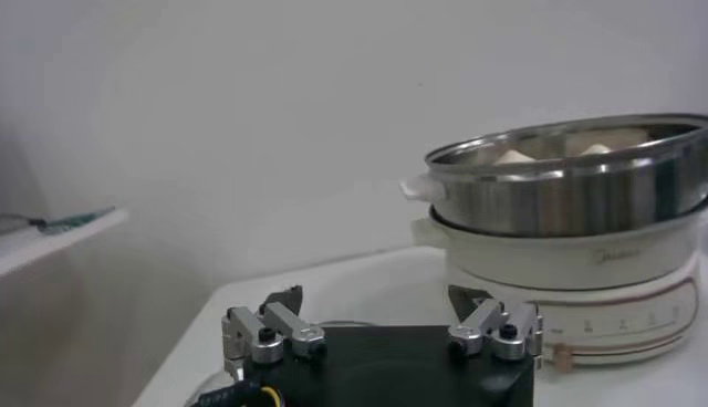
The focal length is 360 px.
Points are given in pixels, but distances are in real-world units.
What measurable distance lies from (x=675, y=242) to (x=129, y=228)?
0.869 m

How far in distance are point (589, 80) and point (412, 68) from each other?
362 millimetres

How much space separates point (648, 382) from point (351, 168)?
54.9cm

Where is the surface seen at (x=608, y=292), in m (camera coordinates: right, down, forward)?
(0.237, 0.080, 0.339)

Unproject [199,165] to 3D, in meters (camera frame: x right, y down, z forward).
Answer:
(-0.315, -0.083, 0.723)

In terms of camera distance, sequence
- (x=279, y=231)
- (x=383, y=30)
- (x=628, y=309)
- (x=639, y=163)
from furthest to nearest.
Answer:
(x=279, y=231)
(x=383, y=30)
(x=628, y=309)
(x=639, y=163)

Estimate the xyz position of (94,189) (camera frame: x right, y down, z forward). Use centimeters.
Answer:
(-52.9, -3.5, 72.4)

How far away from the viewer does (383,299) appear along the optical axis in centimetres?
58.4

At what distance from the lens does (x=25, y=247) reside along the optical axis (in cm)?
44.4

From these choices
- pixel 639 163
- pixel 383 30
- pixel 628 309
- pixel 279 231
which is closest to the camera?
pixel 639 163

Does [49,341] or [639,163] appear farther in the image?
[49,341]

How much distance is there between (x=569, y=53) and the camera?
71.0 centimetres

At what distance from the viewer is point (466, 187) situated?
0.379 m

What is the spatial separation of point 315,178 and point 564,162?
504 millimetres

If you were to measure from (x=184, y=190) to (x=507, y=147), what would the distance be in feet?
2.000

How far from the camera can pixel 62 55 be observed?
669mm

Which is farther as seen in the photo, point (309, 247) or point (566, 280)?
point (309, 247)

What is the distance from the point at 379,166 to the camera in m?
0.741

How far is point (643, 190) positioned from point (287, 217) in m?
0.596

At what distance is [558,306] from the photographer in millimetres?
352

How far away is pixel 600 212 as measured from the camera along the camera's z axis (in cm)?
31.4

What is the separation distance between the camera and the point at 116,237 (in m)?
0.748
